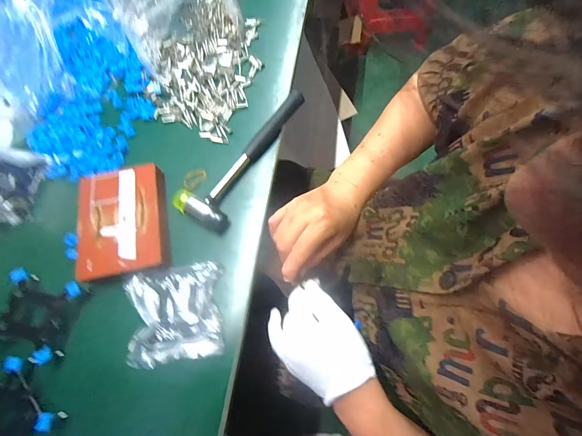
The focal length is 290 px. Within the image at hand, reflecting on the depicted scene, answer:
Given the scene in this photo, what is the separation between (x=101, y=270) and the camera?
347 mm

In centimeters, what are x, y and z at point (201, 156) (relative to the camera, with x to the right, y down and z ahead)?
(-13.2, -9.1, 42.8)

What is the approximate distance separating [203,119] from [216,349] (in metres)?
0.32

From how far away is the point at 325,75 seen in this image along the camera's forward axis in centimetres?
105.4

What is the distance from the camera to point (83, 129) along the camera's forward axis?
442mm

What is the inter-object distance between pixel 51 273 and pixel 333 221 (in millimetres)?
397

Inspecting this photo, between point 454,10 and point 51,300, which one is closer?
point 51,300

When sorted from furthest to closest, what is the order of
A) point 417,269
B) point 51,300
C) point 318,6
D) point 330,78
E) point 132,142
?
point 318,6
point 330,78
point 132,142
point 51,300
point 417,269

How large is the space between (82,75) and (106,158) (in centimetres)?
16.7

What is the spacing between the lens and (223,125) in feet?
1.45

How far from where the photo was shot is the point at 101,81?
47.5 cm

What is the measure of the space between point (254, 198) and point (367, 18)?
1.35m

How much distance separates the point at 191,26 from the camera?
0.51 meters

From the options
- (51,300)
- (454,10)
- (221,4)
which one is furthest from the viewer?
(454,10)

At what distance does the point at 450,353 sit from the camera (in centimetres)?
24.6

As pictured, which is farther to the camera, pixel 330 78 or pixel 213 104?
pixel 330 78

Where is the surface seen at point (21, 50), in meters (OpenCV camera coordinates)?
(-0.433, -0.269, 0.466)

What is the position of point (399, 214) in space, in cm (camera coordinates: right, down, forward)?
(12.5, -0.4, 33.4)

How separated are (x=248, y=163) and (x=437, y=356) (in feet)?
1.03

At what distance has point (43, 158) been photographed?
0.42 meters

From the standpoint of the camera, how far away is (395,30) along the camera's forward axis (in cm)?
139.9

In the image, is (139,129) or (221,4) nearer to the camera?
(139,129)

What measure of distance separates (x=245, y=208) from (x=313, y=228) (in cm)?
11.3
